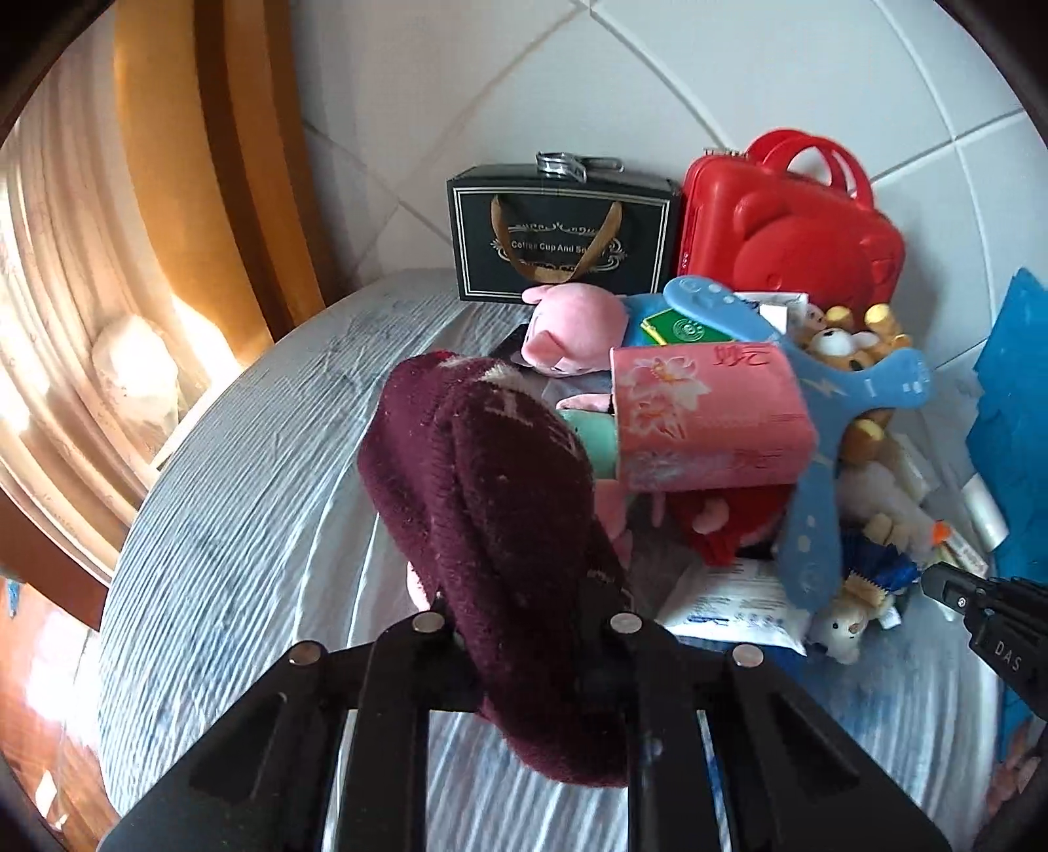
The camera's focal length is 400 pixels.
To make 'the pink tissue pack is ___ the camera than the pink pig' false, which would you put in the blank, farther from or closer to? farther from
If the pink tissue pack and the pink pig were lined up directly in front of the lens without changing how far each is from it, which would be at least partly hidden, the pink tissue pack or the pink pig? the pink pig
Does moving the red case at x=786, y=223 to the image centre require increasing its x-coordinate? no
